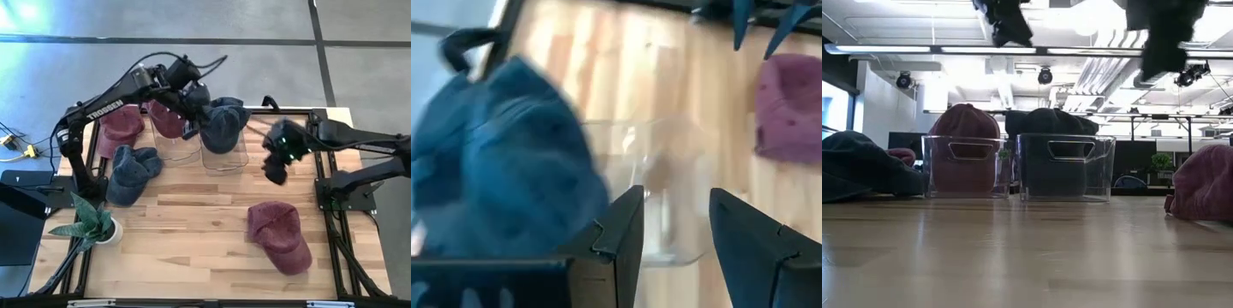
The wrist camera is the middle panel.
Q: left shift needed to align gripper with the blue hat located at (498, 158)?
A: Yes.
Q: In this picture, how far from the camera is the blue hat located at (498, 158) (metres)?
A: The range from the camera to the blue hat located at (498, 158) is 0.210 metres.
